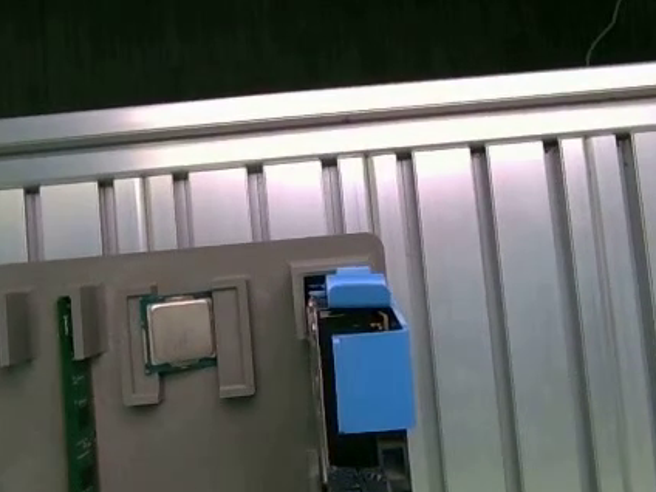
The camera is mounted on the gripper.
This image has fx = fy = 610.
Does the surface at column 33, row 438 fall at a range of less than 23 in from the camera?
yes

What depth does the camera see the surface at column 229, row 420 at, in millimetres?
about 311 mm

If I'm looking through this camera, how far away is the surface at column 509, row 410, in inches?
about 12.7 in

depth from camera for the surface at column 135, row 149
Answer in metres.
about 0.323 m

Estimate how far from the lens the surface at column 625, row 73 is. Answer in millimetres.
about 328 mm

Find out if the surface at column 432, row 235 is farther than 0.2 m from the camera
yes

